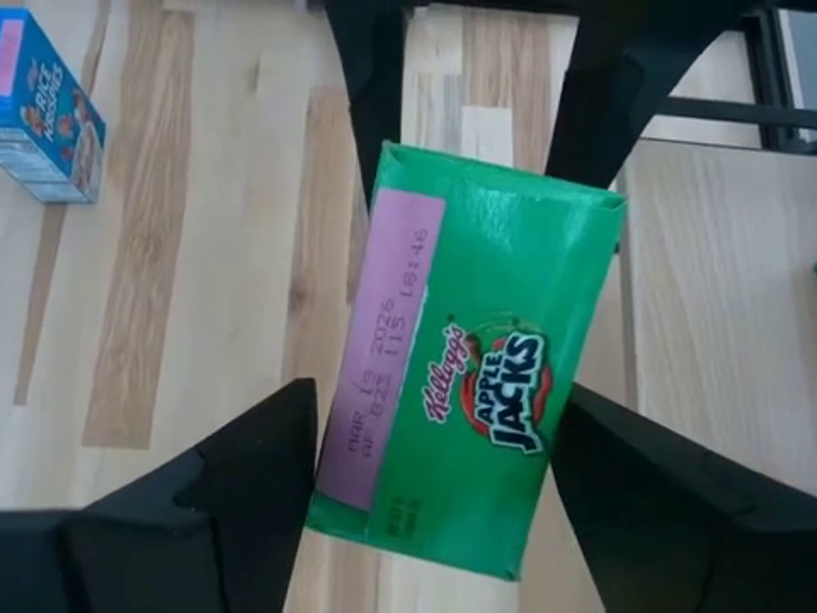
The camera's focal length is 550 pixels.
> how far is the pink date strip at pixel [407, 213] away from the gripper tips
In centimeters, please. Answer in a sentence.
The gap from the gripper tips to the pink date strip at pixel [407, 213] is around 4.0 centimeters.
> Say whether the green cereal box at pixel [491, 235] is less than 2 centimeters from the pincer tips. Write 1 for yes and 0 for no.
0
